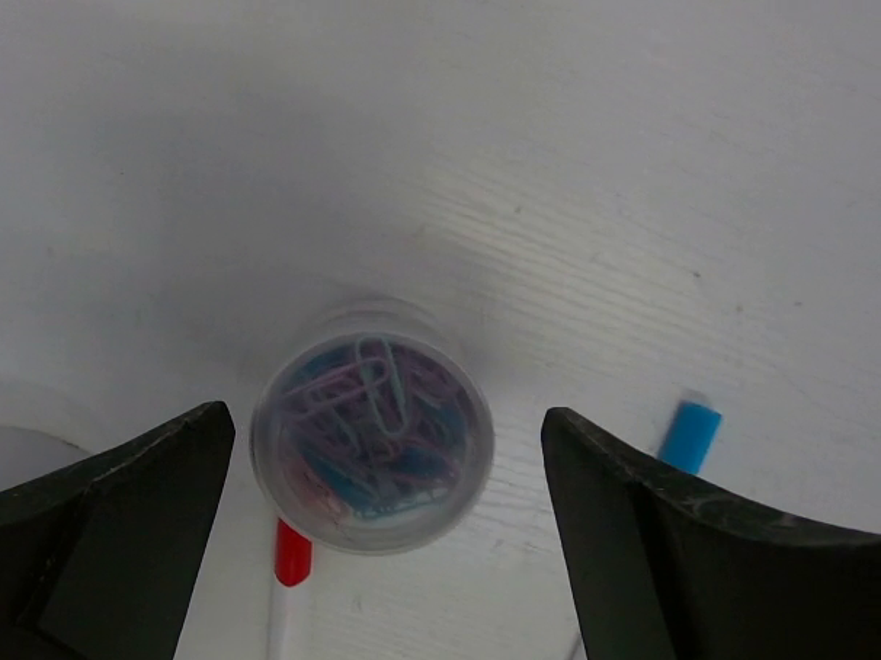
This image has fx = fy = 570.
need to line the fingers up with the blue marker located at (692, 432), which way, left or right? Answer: right
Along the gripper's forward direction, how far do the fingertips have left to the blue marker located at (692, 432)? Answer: 1.9cm
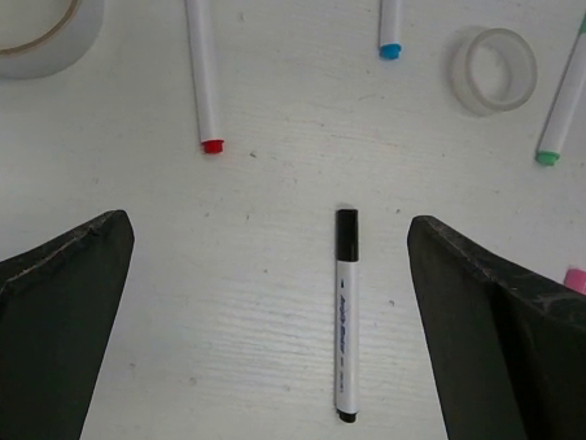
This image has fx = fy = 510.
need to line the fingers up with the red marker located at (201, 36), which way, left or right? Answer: left
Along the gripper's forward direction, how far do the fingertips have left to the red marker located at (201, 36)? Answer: 15.7cm
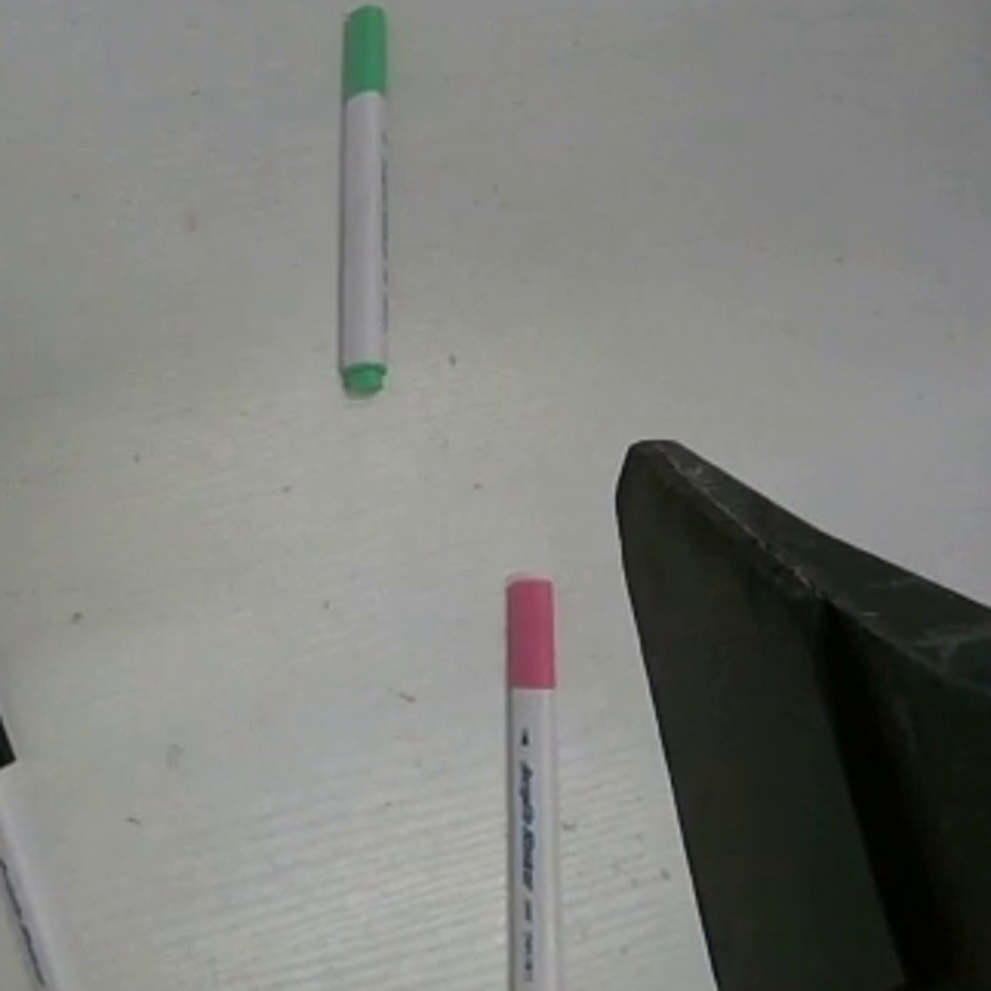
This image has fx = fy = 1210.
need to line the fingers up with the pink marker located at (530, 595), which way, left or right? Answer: right
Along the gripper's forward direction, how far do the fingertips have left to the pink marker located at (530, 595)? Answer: 8.0cm
